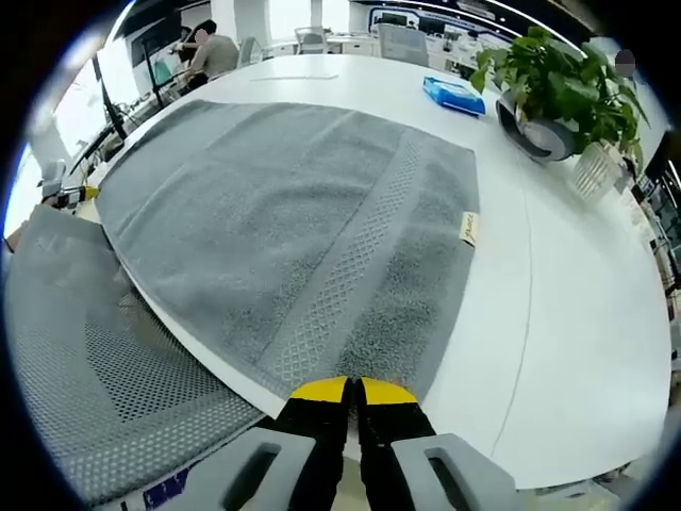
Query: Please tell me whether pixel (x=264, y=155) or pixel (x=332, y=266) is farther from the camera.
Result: pixel (x=264, y=155)
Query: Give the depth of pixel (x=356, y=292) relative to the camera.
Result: about 14 cm
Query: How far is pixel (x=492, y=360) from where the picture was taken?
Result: about 12 cm
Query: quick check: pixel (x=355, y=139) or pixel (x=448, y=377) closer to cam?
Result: pixel (x=448, y=377)
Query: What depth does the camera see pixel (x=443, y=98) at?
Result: about 32 cm
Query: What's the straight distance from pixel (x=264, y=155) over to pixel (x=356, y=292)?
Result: about 19 cm
